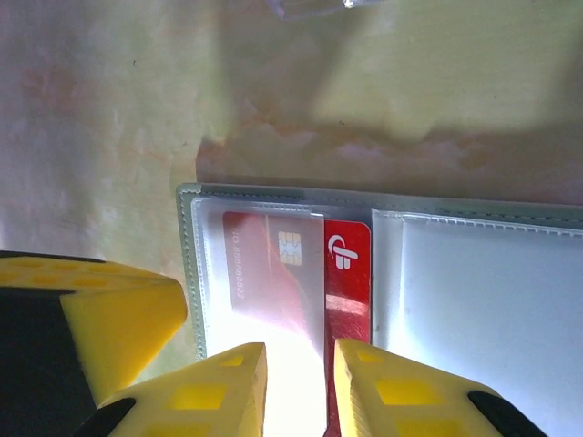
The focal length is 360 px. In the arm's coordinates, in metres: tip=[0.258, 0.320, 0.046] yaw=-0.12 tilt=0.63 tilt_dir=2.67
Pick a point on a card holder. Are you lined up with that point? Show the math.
Card holder: at (478, 279)
Where the gripper would land if lowered straight down: (341, 319)
Error right in the picture ≈ 0.037 m
Error up in the picture ≈ 0.021 m
Picture right, in the arm's axes = (cos(yaw), sin(yaw)) = (cos(-0.12), sin(-0.12)) = (0.993, -0.120)
Picture up, in the arm's axes = (-sin(yaw), cos(yaw)) = (0.120, 0.993)
Move = error right * picture right + error up * picture up = 0.037 * (0.993, -0.120) + 0.021 * (0.120, 0.993) = (0.039, 0.016) m
New position = tip + move = (0.258, 0.320) + (0.039, 0.016) = (0.297, 0.336) m
Length of the move = sqrt(0.039^2 + 0.016^2) = 0.042 m
Lined up (within 0.02 m)? 0.042 >= 0.02, so no
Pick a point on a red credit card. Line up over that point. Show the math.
Red credit card: at (347, 263)
Where the gripper would land if lowered straight down: (341, 319)
Error right in the picture ≈ 0.002 m
Error up in the picture ≈ 0.019 m
Picture right, in the arm's axes = (cos(yaw), sin(yaw)) = (cos(-0.12), sin(-0.12)) = (0.993, -0.120)
Picture up, in the arm's axes = (-sin(yaw), cos(yaw)) = (0.120, 0.993)
Move = error right * picture right + error up * picture up = 0.002 * (0.993, -0.120) + 0.019 * (0.120, 0.993) = (0.004, 0.019) m
New position = tip + move = (0.258, 0.320) + (0.004, 0.019) = (0.262, 0.339) m
Length of the move = sqrt(0.004^2 + 0.019^2) = 0.019 m
Lined up already (within 0.02 m)? 0.019 < 0.02, so yes
